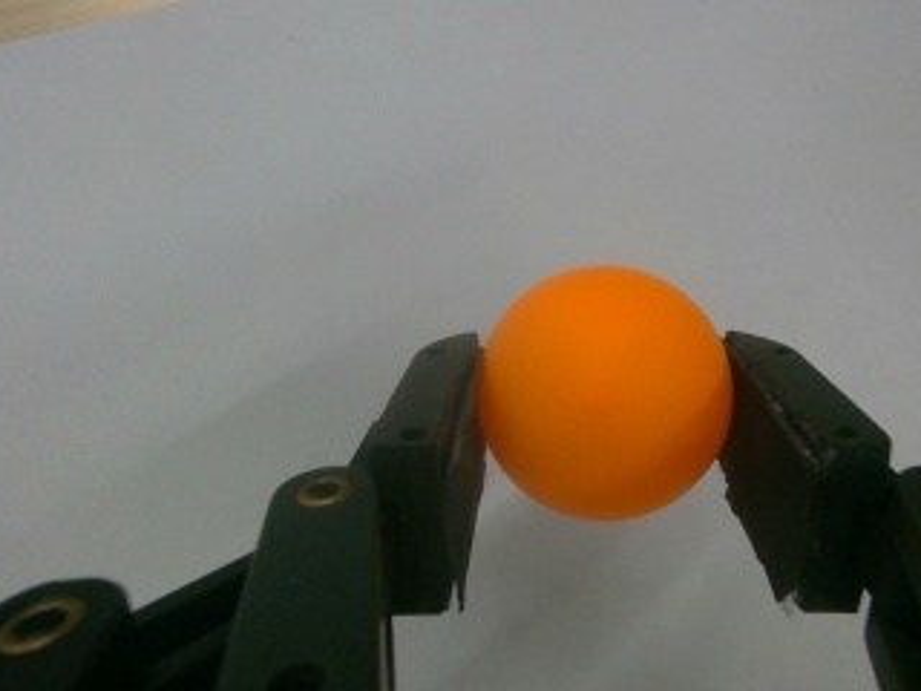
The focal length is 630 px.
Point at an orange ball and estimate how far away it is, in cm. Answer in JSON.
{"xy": [605, 372], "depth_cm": 7.3}
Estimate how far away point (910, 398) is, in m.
0.19
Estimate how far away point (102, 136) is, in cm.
19.5
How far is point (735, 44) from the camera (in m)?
0.27
